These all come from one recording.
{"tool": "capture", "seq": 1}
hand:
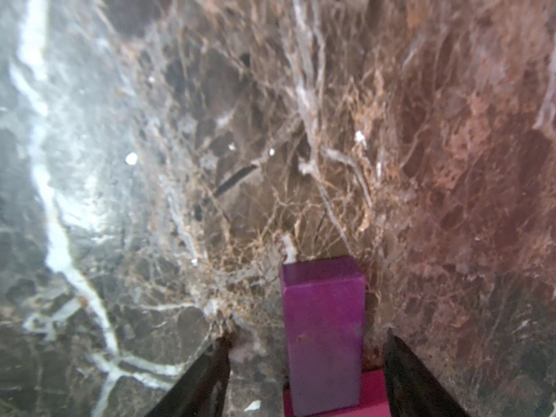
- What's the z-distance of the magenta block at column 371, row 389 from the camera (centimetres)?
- 10.5 centimetres.
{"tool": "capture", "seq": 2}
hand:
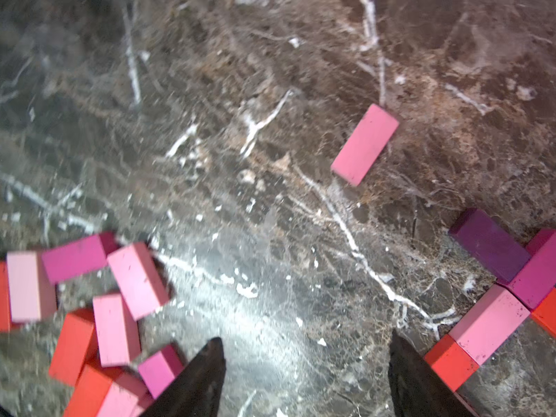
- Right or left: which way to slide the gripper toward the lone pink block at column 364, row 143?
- Right.
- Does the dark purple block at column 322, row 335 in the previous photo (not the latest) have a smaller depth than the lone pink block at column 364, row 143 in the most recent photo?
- Yes.
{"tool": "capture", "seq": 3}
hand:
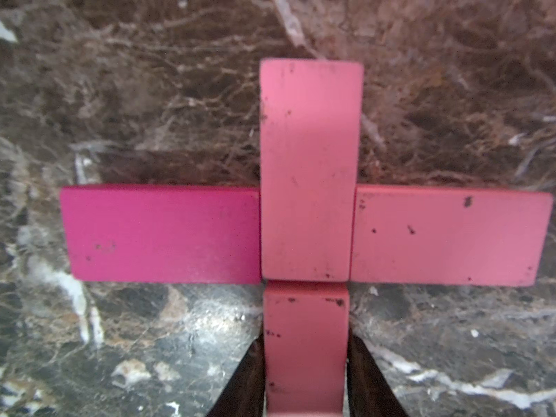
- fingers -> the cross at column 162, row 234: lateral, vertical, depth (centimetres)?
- 4.5 centimetres left / 5.0 centimetres up / 0.1 centimetres back.
